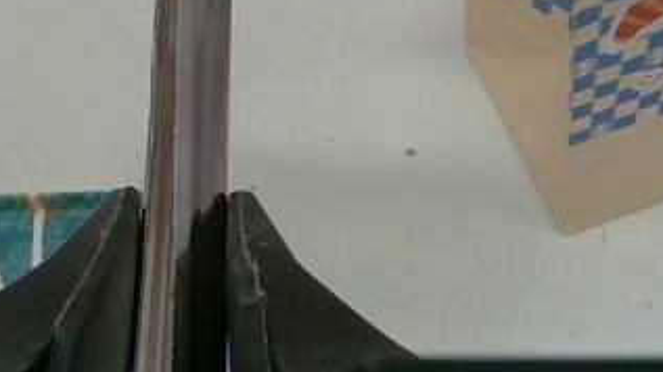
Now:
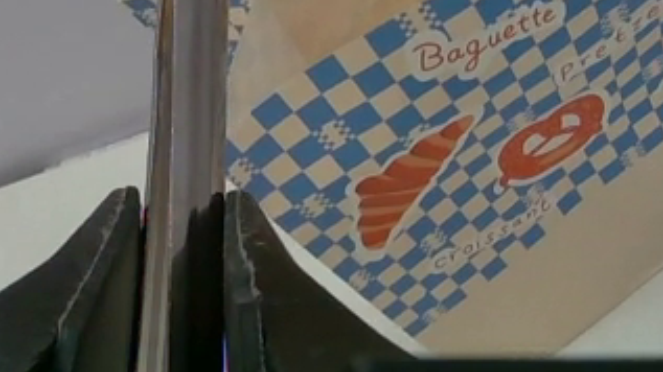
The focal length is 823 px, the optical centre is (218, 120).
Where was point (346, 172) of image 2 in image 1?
out of view
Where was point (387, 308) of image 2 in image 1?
[577, 107]
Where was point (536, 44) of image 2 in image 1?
out of view
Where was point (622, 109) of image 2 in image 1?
out of view
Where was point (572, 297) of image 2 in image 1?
out of view
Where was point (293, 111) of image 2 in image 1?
out of view
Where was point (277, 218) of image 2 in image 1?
out of view
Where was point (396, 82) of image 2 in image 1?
out of view
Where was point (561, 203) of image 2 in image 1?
out of view
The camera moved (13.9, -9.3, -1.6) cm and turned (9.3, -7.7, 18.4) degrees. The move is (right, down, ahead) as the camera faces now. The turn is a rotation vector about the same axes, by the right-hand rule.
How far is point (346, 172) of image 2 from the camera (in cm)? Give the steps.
In image 1: out of view, so can't triangulate
Estimated depth: about 30.7 cm
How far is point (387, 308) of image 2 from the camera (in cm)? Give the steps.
In image 1: (577, 107)
Lens distortion: small
With the camera's turn undone = (577, 107) rotated by (-9.3, 7.7, -18.4) degrees = (713, 103)
Disparity in x = 713 - 387 = 326 px
Pixels from centre = 713 - 218 = 495 px
Depth = (focal length * move right - pixels from centre * move ahead) / disparity = (823 * 13.9 - 495 * (-1.6)) / 326 = (11439.7 - (-792)) / 326 = 12231.7 / 326 = 37.5 cm
